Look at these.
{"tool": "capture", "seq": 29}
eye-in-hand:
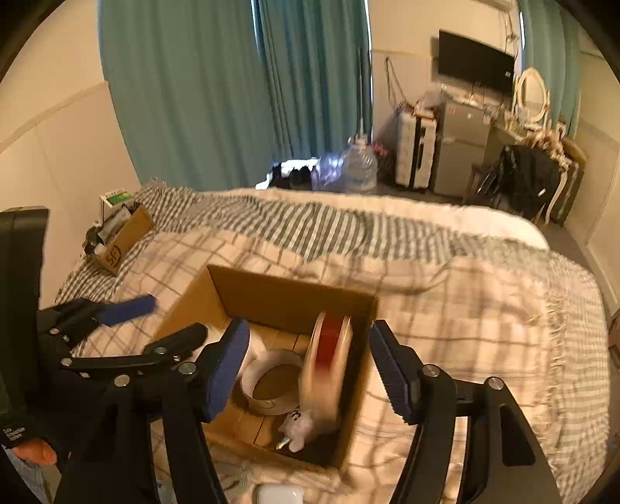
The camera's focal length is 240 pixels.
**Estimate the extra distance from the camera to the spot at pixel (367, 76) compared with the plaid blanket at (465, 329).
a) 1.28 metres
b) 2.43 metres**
a

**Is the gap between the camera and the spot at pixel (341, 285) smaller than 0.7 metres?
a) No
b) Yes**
b

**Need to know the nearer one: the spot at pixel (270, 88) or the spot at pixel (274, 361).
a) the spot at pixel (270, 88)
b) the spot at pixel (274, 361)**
b

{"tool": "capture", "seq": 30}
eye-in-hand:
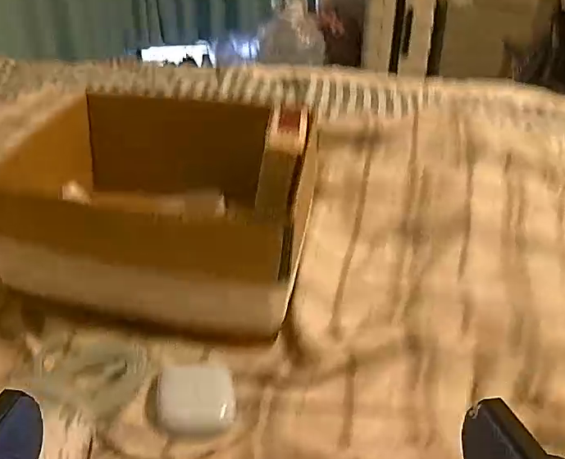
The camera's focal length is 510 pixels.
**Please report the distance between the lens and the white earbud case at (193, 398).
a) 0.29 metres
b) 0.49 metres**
a

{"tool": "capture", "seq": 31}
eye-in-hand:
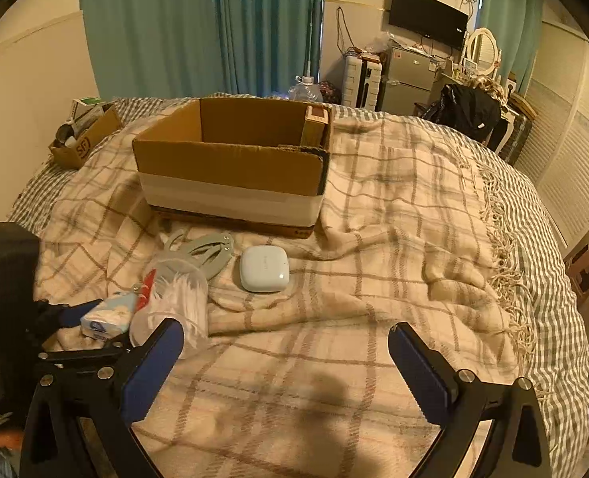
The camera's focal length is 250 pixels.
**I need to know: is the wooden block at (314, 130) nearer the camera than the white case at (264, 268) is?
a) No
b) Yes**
a

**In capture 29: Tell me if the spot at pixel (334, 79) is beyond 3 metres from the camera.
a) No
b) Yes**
a

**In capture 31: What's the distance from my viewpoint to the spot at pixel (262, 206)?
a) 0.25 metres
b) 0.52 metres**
a

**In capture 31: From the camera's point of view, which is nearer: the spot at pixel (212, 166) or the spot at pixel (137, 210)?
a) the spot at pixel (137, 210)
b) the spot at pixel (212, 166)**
b

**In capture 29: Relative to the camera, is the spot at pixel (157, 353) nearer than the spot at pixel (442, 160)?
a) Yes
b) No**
a

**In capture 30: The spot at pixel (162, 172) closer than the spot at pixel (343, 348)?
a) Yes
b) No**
b

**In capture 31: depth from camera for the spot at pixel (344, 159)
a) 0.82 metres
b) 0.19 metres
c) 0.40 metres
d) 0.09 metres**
c

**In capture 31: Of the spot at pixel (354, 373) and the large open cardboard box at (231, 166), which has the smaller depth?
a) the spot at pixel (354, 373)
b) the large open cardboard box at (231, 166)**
a

